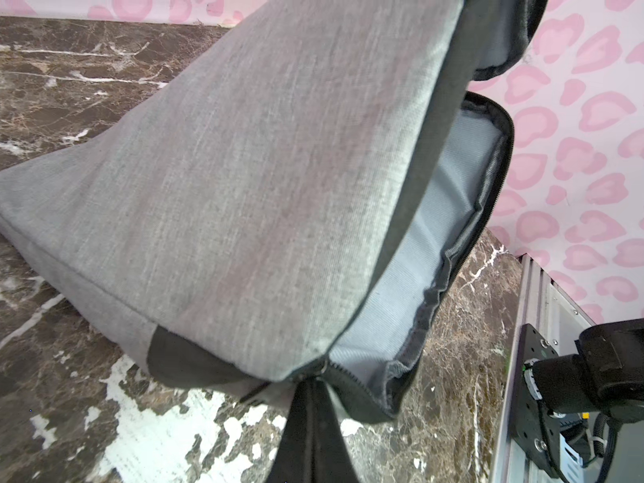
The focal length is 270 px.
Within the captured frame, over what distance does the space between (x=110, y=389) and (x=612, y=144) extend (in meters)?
0.76

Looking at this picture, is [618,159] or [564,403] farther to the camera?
[618,159]

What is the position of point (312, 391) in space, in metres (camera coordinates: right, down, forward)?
(-0.003, 0.043, 0.083)

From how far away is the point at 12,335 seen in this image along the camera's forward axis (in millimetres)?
173

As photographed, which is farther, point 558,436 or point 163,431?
point 558,436

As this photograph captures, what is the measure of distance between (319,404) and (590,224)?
0.71 meters

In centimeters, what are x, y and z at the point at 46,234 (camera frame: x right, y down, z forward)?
(-18.0, -0.4, 16.9)

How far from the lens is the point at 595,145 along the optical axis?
501mm

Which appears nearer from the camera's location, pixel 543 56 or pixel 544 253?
pixel 543 56

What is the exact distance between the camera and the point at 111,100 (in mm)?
298

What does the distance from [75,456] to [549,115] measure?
0.76 m

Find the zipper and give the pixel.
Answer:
[350,385]

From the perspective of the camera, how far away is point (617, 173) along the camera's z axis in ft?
1.65

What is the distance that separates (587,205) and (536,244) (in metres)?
0.11

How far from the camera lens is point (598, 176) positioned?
1.696 ft

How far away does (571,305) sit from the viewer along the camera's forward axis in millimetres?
611

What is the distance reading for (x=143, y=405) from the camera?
0.19 meters

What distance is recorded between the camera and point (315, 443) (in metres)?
0.07
